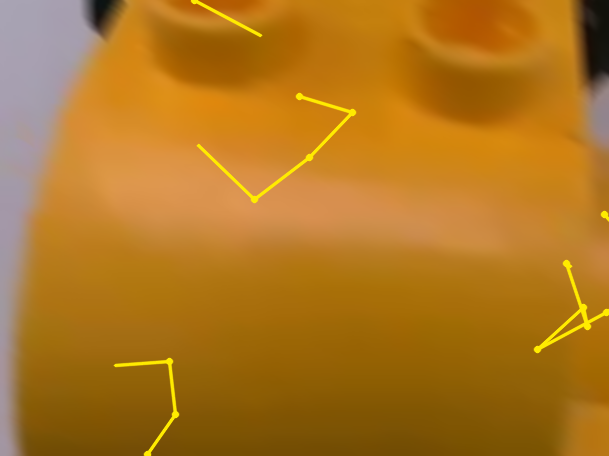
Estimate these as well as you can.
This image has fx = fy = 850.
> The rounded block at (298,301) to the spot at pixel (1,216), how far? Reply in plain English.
Just about 0.100 m.
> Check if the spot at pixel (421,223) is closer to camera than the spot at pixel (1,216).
Yep.
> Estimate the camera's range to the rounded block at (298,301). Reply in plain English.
Close to 0.050 m.
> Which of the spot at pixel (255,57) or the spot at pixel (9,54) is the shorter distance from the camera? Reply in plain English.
The spot at pixel (255,57) is nearer.
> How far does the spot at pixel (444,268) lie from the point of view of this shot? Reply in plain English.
The spot at pixel (444,268) sits about 0.049 m away.
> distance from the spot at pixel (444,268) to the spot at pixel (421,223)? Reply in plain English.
About 0.003 m.
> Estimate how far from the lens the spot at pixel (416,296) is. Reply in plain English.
0.049 m, roughly.
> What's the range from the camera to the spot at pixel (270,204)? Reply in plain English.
I'd say 0.050 m.
